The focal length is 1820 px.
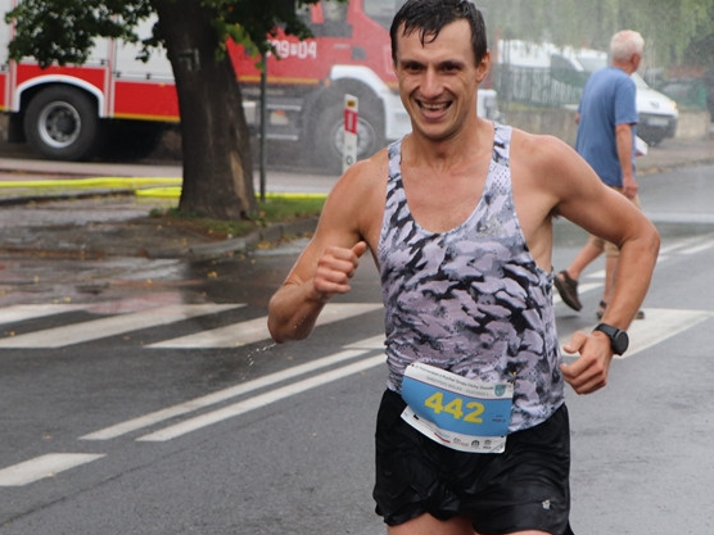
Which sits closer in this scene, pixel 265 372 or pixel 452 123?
pixel 452 123

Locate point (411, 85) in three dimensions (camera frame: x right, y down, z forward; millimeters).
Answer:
(118, -394, 3936)

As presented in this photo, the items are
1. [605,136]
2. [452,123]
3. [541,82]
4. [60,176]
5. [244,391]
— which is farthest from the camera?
[541,82]

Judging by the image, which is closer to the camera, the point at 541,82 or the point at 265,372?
the point at 265,372

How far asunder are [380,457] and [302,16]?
87.9 ft

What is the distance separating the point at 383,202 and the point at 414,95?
26cm

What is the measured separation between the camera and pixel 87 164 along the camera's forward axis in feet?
102

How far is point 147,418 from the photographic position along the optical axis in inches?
351

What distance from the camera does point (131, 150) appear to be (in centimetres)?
3291

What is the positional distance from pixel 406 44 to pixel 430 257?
18.2 inches

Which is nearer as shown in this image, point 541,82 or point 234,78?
point 234,78

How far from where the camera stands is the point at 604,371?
3954 millimetres

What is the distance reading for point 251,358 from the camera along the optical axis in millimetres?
10782

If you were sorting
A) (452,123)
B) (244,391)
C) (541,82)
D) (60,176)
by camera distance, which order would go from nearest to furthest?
(452,123), (244,391), (60,176), (541,82)

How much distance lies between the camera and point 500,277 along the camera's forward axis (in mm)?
3923

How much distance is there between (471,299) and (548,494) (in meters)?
0.46

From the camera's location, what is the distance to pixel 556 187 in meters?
4.06

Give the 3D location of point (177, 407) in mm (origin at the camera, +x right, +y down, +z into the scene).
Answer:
(-912, 712, 9247)

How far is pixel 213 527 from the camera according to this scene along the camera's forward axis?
6700 mm

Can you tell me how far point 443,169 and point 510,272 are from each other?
0.28 m

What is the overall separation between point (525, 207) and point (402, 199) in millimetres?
272

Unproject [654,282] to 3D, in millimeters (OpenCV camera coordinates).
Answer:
(2455, 127, 15035)

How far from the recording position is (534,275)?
396cm
